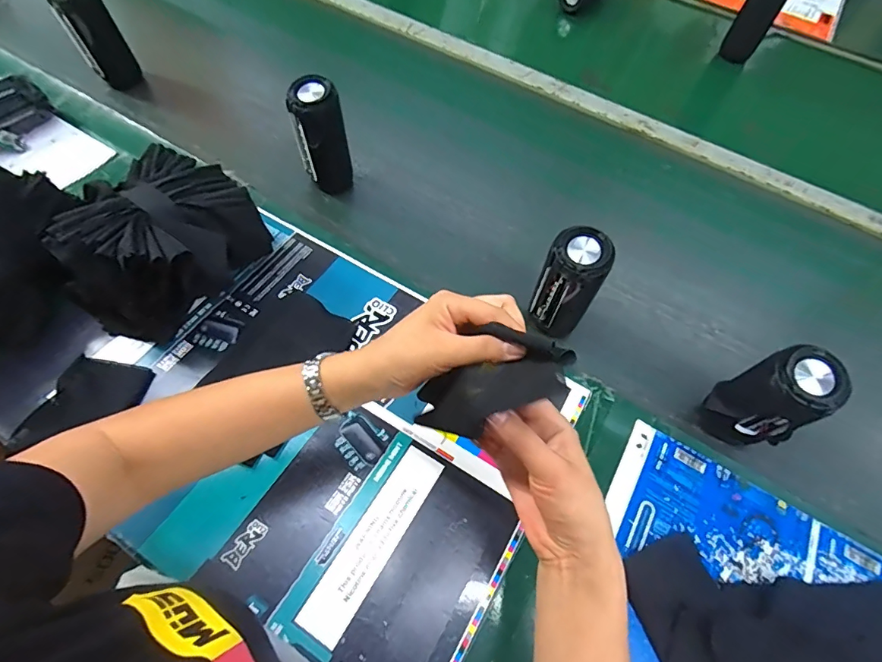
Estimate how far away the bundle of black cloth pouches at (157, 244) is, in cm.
52.0
